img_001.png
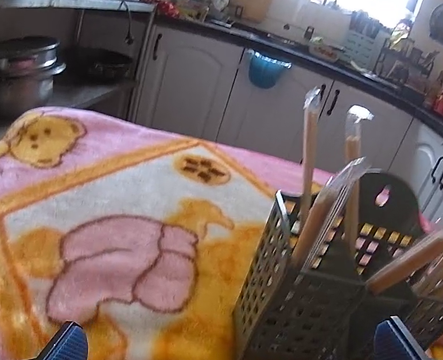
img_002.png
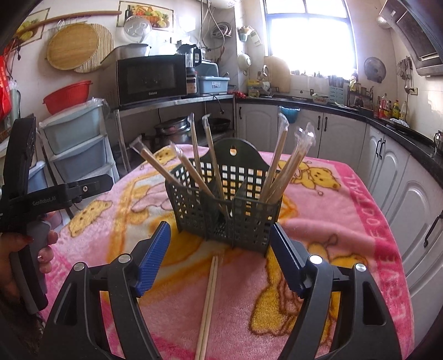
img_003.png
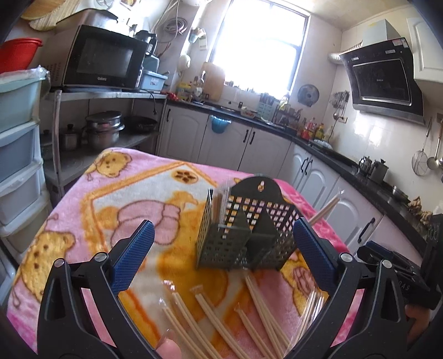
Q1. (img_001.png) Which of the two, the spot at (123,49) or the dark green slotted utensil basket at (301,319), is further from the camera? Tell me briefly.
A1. Looks like the spot at (123,49).

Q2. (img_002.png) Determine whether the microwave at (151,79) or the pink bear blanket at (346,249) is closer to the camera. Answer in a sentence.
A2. The pink bear blanket is the nearer one.

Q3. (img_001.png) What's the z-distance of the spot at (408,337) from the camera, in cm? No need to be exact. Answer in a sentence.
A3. It's 9cm away.

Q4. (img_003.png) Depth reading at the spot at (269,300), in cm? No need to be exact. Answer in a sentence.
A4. The depth is 23cm.

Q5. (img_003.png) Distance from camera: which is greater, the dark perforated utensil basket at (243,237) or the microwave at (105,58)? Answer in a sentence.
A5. The microwave, it's more distant.

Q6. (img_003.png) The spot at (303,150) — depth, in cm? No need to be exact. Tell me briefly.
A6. 128cm or so.

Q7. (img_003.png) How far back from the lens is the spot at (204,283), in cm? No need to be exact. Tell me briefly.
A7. 24cm, roughly.

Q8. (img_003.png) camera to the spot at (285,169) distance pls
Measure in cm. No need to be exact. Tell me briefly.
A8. Estimated at 155cm.

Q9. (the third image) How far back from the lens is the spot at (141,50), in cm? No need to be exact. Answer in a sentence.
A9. Its depth is about 59cm.

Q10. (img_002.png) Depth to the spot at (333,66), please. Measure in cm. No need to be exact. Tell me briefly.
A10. Maybe 128cm.

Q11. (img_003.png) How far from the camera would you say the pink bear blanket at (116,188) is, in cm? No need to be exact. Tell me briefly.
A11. Estimated at 38cm.

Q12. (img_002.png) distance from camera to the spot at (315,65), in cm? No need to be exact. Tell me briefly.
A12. 140cm or so.

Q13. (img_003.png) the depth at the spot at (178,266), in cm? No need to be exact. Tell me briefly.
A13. Close to 25cm.

